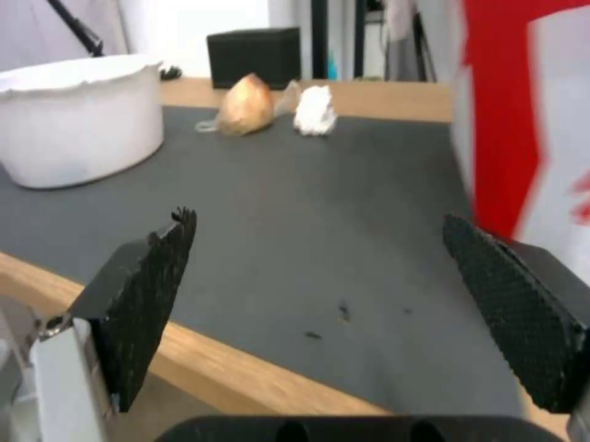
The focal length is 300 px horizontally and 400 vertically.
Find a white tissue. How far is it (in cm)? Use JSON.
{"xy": [314, 118], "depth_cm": 43.7}
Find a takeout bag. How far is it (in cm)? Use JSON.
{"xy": [521, 53], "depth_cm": 14.5}
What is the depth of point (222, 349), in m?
0.190
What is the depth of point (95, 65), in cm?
48.4
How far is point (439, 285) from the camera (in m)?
0.213
